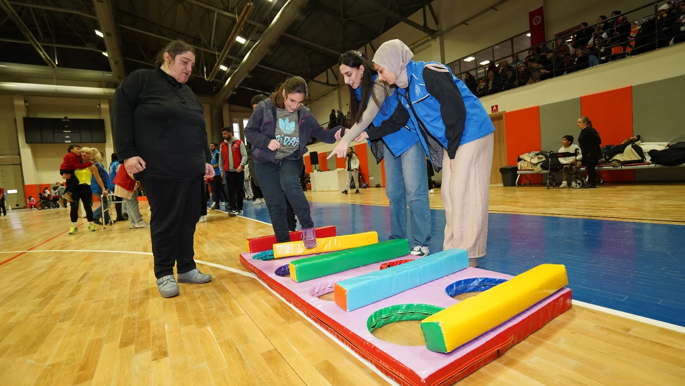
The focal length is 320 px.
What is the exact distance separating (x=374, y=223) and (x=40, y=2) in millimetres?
15092

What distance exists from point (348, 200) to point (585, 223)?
215 inches

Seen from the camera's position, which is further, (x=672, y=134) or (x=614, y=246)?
(x=672, y=134)

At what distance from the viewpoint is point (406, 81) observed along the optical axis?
2008 millimetres

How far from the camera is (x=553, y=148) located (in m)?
8.55

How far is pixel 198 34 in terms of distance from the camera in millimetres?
14266

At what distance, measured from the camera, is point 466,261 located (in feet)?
5.81

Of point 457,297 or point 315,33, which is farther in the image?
point 315,33

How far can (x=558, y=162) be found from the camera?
7266mm

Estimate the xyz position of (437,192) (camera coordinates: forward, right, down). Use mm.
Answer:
(9242, 2722, -18)

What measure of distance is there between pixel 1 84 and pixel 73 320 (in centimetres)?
1863

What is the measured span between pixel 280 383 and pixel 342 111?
56.9 ft

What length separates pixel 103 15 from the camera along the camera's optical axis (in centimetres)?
994

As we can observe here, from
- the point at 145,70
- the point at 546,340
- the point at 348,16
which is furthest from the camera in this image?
the point at 348,16

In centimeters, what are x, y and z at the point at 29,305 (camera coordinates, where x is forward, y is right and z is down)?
(196, -189, 68)

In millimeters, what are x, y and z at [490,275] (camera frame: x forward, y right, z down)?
(1626, 746, 416)

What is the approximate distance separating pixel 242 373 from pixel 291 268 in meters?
0.77

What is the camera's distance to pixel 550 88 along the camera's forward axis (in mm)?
8461

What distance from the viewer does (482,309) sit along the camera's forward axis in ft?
3.48

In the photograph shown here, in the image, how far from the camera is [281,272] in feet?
7.16

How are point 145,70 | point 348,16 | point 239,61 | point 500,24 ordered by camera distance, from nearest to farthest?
point 145,70 → point 500,24 → point 348,16 → point 239,61

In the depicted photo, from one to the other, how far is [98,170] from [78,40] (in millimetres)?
14936

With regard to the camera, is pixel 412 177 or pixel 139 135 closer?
pixel 139 135
